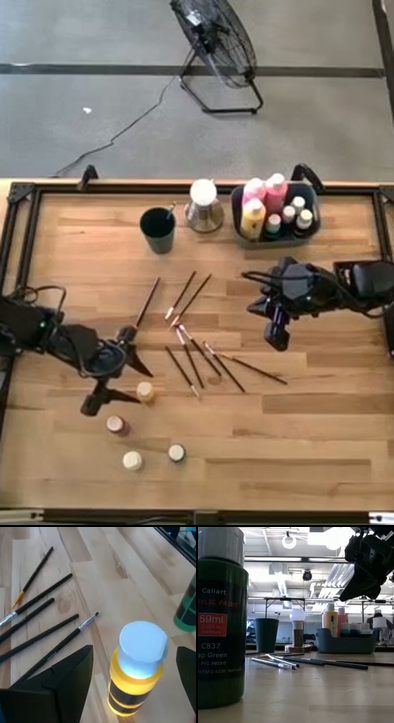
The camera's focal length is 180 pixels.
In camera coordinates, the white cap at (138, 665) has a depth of 3.6 inches.
